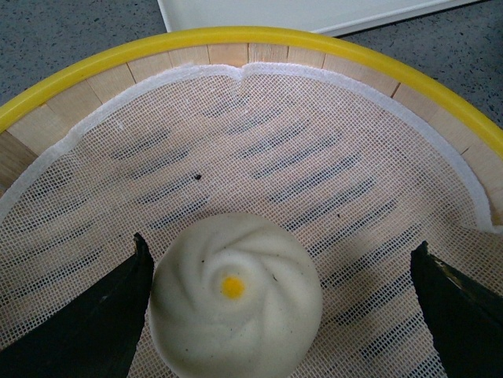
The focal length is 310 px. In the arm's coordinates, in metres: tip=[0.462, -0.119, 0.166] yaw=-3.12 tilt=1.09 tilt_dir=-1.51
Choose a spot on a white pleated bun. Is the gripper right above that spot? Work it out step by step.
White pleated bun: pixel (234, 293)
Spot straight below the gripper: (278, 259)
Error right in the image ≈ -0.013 m
Error up in the image ≈ -0.014 m
Image right, in the arm's axes = (cos(yaw), sin(yaw)) = (cos(-3.12), sin(-3.12)) = (-1.000, -0.022)
Image up, in the arm's axes = (-sin(yaw), cos(yaw)) = (0.022, -1.000)
Move = error right × image right + error up × image up = -0.013 × (-1.000, -0.022) + (-0.014) × (0.022, -1.000) = (0.013, 0.014) m
Target = tip + move = (0.462, -0.119) + (0.013, 0.014) = (0.475, -0.105) m
Distance to move = √(0.013² + 0.014²) = 0.019 m
Lined up (within 0.02 m)? 0.019 < 0.02, so yes
